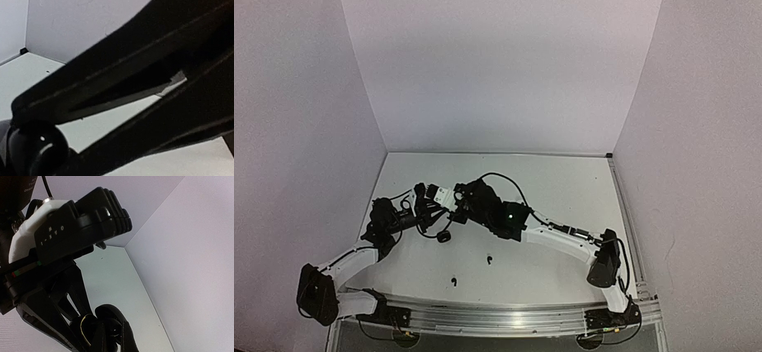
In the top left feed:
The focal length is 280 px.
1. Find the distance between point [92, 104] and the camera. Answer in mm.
That's 76 mm.
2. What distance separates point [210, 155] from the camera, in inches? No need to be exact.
It's 24 in away.
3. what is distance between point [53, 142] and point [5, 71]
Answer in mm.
Just about 755 mm.
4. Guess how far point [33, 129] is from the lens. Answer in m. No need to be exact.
It's roughly 0.06 m from the lens.
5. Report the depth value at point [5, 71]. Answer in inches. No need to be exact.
That's 30 in.
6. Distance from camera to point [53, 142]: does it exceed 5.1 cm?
Yep
